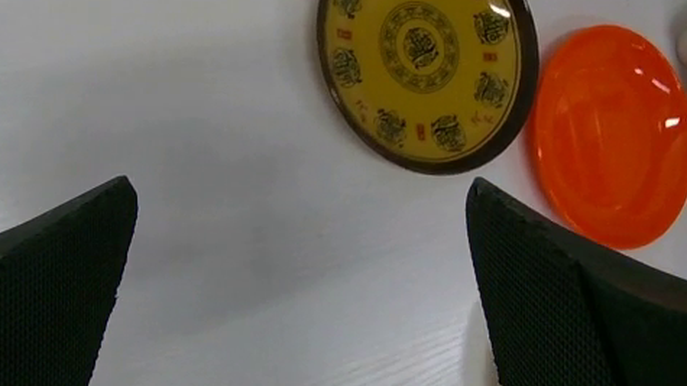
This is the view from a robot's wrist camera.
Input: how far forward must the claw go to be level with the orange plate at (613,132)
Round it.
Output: 16cm
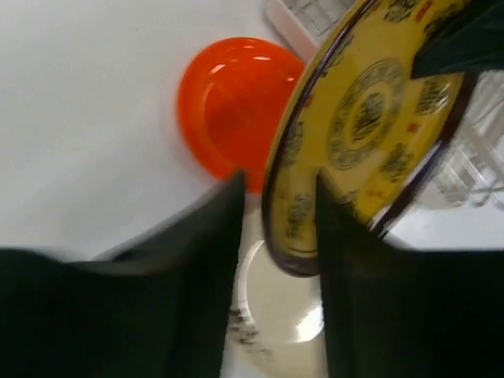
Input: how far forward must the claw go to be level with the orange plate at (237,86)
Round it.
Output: 20cm
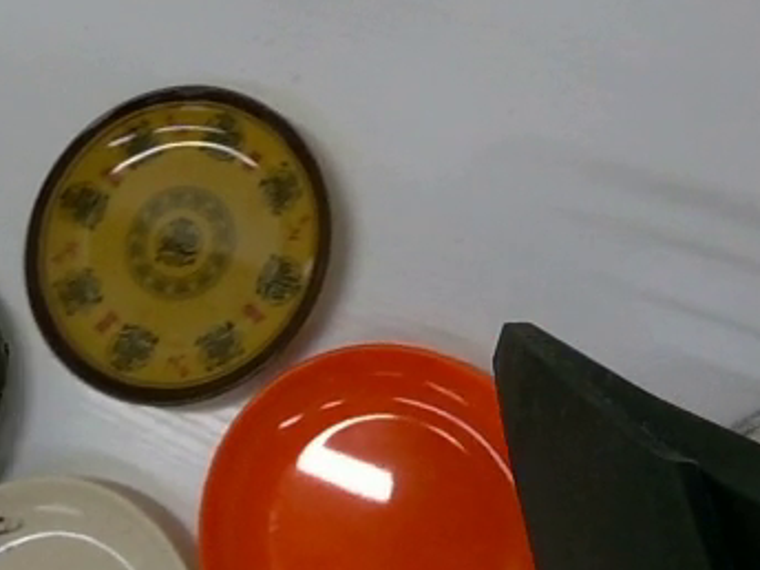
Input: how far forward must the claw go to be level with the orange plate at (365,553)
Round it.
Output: 4cm
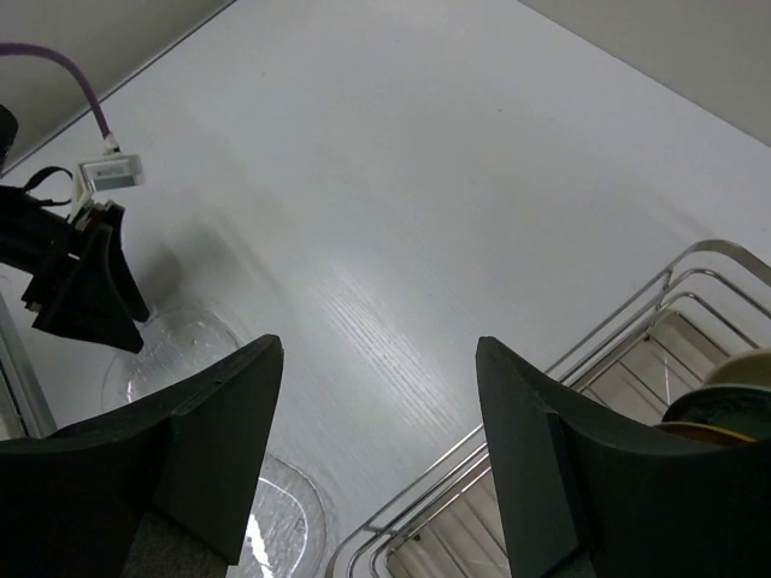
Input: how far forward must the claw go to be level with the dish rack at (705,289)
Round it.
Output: 18cm
